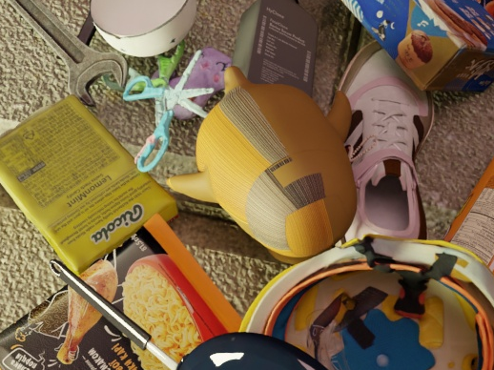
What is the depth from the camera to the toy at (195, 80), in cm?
95.9
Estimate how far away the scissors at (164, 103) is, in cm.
88.8
